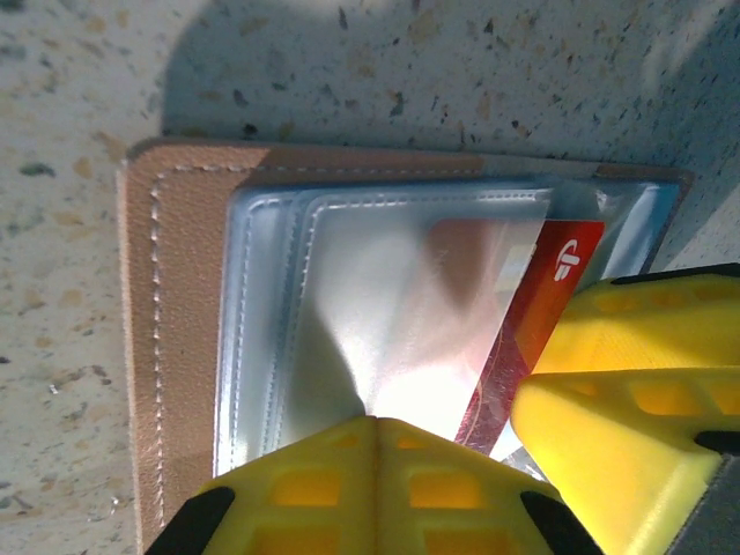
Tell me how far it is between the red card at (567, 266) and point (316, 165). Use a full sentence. A straight line from the red card at (567, 266) to point (316, 165) would be 67 mm long.
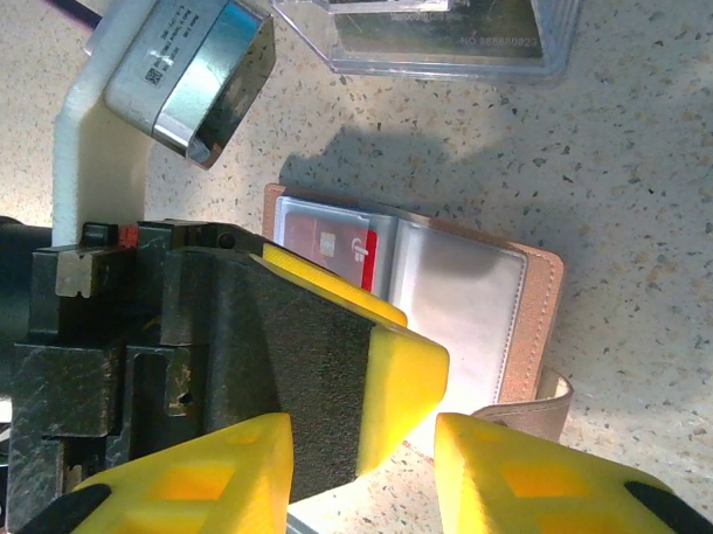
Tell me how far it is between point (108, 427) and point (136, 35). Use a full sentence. A straight line from point (108, 427) to point (136, 35) would be 89 mm long.
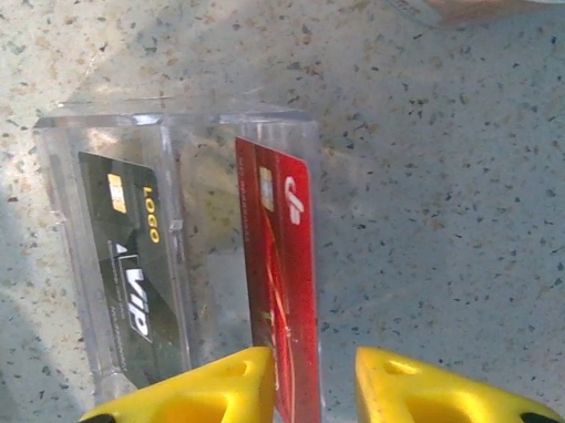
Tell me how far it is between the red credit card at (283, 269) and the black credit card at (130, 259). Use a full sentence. A straight line from the red credit card at (283, 269) to the black credit card at (130, 259) would be 51 mm long.
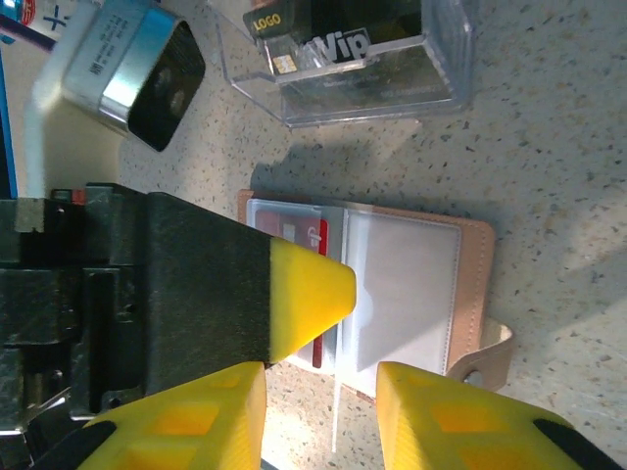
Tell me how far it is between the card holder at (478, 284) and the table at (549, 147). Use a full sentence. A straight line from the card holder at (478, 284) to the table at (549, 147) would be 60 mm long.
